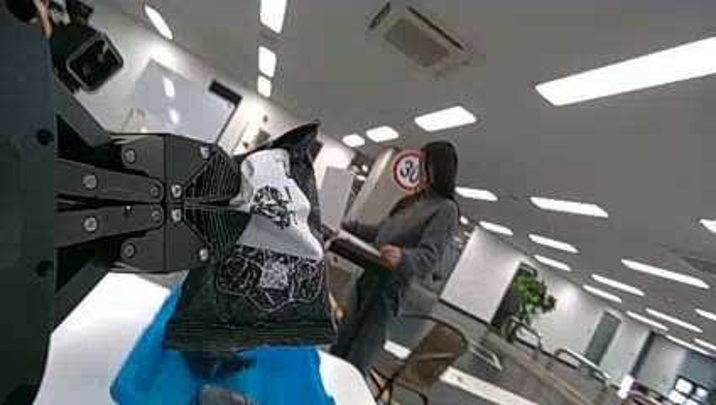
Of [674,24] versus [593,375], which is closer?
[674,24]

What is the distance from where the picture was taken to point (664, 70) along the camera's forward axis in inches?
87.42

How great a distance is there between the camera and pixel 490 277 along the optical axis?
770.2 centimetres

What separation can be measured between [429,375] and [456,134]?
3.536 meters

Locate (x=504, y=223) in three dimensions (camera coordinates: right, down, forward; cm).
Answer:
(291.7, 46.9, 756.7)

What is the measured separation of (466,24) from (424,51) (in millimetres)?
618

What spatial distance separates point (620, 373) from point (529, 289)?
1.917 meters

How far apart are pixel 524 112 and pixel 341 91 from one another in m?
2.723

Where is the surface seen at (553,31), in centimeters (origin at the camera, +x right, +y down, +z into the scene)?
(130.9, -117.1, 250.4)

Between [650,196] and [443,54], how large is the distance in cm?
273.6

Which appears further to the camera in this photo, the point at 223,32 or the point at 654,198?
the point at 223,32

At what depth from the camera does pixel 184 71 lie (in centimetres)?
703.2

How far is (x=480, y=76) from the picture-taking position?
342.3 centimetres

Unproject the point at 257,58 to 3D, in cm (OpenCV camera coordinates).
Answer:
(-159.0, -215.8, 551.1)

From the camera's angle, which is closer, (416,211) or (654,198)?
(416,211)

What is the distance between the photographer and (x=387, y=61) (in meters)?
3.970

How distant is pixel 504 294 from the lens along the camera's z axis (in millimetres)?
7689

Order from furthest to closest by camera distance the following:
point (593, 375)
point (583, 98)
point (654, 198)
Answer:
1. point (593, 375)
2. point (654, 198)
3. point (583, 98)

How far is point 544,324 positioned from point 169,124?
8.081 meters

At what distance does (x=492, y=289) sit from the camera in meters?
7.680

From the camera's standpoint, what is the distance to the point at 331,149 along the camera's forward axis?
25.788 ft

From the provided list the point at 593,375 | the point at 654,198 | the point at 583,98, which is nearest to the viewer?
the point at 583,98

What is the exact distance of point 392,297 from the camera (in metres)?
1.597
